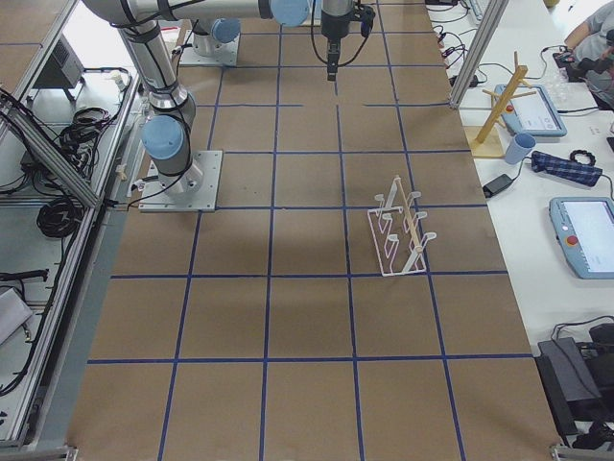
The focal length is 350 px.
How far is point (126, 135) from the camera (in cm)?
228.6
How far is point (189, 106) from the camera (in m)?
1.113
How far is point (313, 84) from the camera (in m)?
1.476
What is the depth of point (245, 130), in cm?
135.3
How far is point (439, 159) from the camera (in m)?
1.273
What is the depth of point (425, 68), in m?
1.523
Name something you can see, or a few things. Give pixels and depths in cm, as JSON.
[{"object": "black ring part", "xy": [592, 159], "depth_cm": 135.5}, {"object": "aluminium frame post", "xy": [492, 18], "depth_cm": 110.3}, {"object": "wooden mug tree stand", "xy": [482, 141], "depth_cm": 139.5}, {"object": "grey electronics box", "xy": [64, 69], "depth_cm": 220.0}, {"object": "coiled black cable", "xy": [56, 219], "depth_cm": 193.9}, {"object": "blue mug on desk", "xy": [521, 145], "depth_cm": 129.7}]
